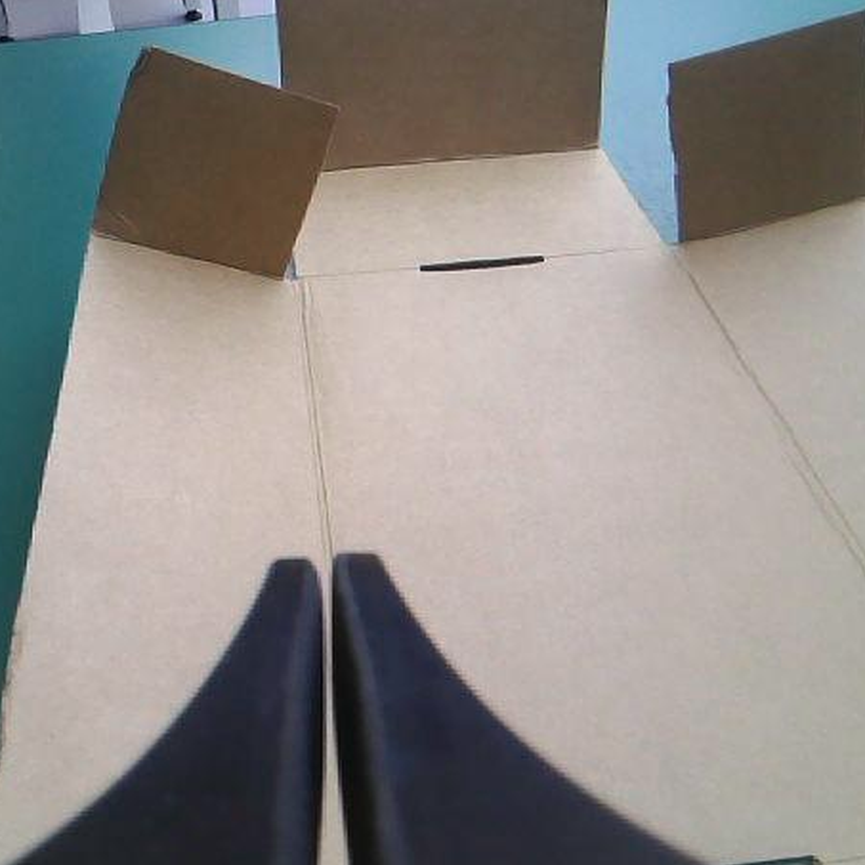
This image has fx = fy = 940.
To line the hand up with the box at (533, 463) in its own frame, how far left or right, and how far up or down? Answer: 3.0 inches to the right, 2.9 inches down
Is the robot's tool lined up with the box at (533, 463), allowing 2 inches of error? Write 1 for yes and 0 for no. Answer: 0
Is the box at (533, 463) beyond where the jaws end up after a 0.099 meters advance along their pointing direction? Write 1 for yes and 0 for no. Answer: 1
